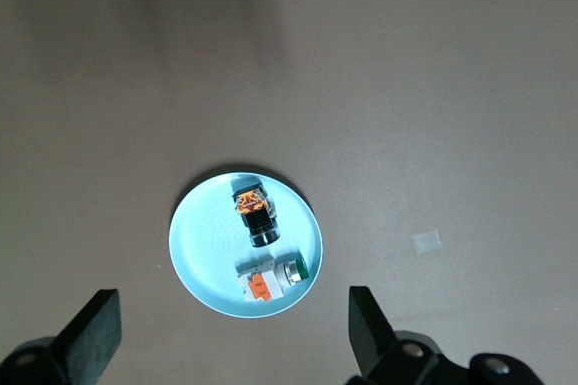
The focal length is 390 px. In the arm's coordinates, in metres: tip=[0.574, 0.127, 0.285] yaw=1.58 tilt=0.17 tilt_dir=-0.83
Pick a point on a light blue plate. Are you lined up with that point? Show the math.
Light blue plate: at (210, 245)
Going straight down, the gripper lands at: (284, 152)
Offset right in the picture ~ -0.092 m
Offset up in the picture ~ -0.116 m
Picture right, in the arm's axes = (cos(yaw), sin(yaw)) = (cos(1.58), sin(1.58)) = (-0.009, 1.000)
Picture up, in the arm's axes = (-sin(yaw), cos(yaw)) = (-1.000, -0.009)
Move = offset right * picture right + offset up * picture up = -0.092 * (-0.009, 1.000) + (-0.116) * (-1.000, -0.009) = (0.117, -0.091) m
Target = tip + move = (0.574, 0.127) + (0.117, -0.091) = (0.691, 0.036) m
Distance to move = sqrt(0.117**2 + (-0.091)**2) = 0.148 m
Lined up (within 0.02 m)? 0.148 >= 0.02, so no
